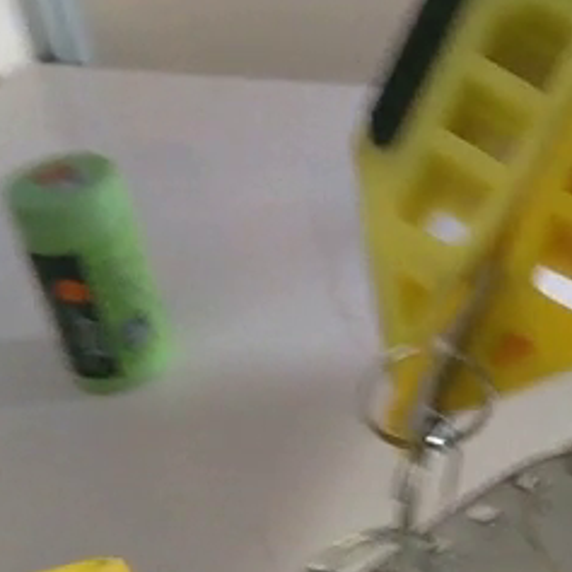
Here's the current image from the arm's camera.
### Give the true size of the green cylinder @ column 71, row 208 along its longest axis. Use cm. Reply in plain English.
Roughly 11.4 cm.

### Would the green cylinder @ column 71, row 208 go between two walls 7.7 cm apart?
yep

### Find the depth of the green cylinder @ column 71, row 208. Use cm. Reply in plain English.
The depth is 40.4 cm.

